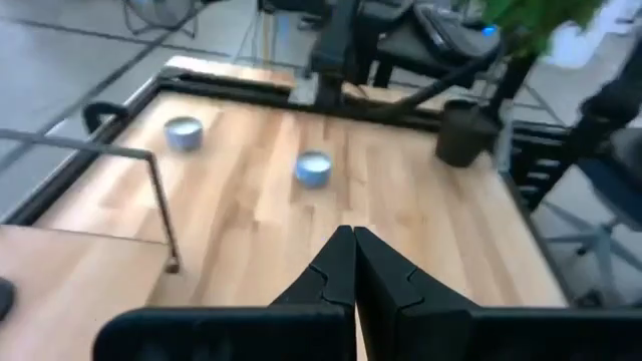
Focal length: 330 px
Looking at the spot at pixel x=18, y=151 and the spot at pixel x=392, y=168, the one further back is the spot at pixel x=18, y=151.
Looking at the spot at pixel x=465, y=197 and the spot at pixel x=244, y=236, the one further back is the spot at pixel x=465, y=197.
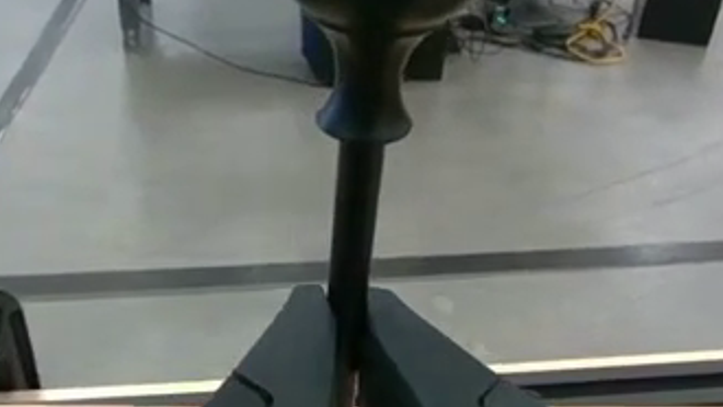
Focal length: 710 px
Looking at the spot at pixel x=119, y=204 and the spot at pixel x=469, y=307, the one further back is the spot at pixel x=119, y=204.
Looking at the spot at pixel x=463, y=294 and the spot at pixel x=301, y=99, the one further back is the spot at pixel x=301, y=99.
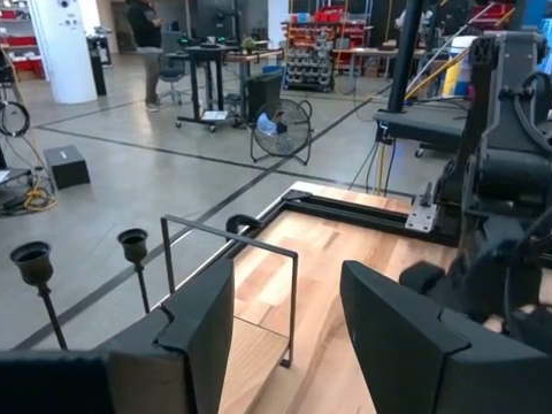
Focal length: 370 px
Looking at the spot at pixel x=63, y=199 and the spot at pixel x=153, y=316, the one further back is the spot at pixel x=63, y=199.
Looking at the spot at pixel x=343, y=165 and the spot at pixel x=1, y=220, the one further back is the spot at pixel x=343, y=165.
